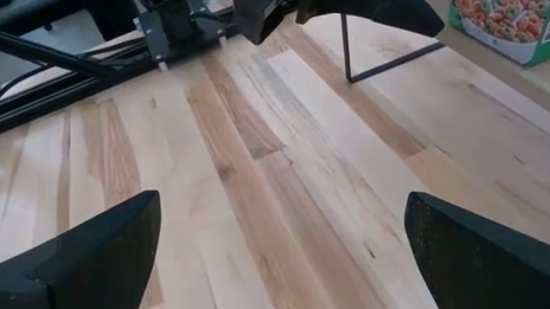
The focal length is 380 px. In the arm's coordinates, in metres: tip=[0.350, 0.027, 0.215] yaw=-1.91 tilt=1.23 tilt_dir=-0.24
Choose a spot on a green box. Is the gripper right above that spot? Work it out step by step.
Green box: at (528, 4)
Spot straight below the gripper: below the image
Gap right in the image ≈ 0.137 m
Gap up in the image ≈ 0.136 m
Image right, in the arm's axes = (cos(yaw), sin(yaw)) = (cos(-1.91), sin(-1.91)) = (-0.333, -0.943)
Image up, in the arm's axes = (-sin(yaw), cos(yaw)) = (0.943, -0.333)
Move = gap right × image right + gap up × image up = 0.137 × (-0.333, -0.943) + 0.136 × (0.943, -0.333) = (0.083, -0.174) m
Target = tip + move = (0.350, 0.027) + (0.083, -0.174) = (0.433, -0.147) m
Distance to move = √(0.083² + (-0.174)²) = 0.193 m
Lined up (within 0.02 m)? 0.193 ≥ 0.02, so no
